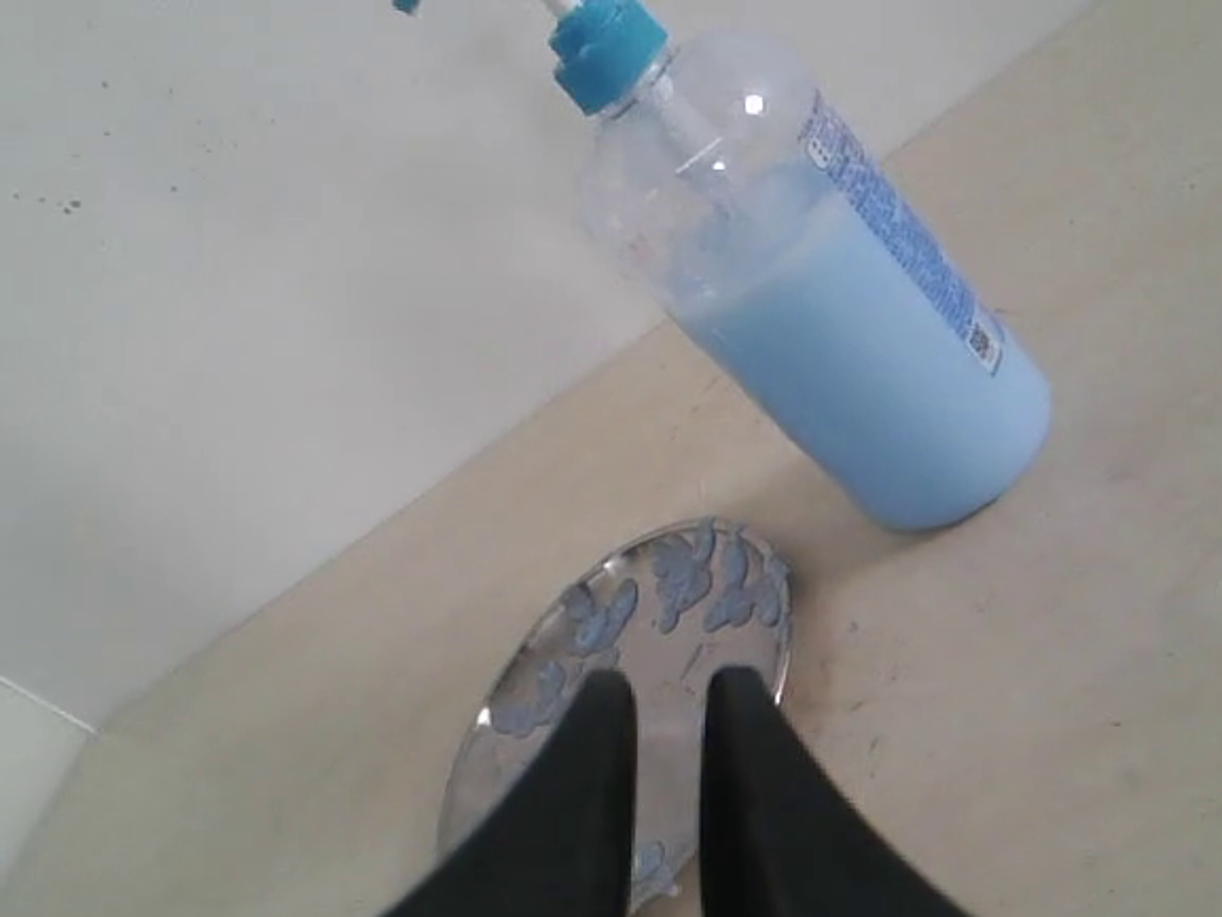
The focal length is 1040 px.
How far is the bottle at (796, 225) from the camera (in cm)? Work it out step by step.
Actual span ≈ 8.3 cm
Edge pixels: (685, 332), (869, 156)
Apparent span = √((869 - 685)² + (332 - 156)²) = 255 px
Depth = focal length · actual span / apparent span = 1040 · 8.3 / 255 = 33.9 cm
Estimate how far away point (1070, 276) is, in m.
0.443
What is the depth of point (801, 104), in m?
0.326
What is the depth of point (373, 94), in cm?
64.0
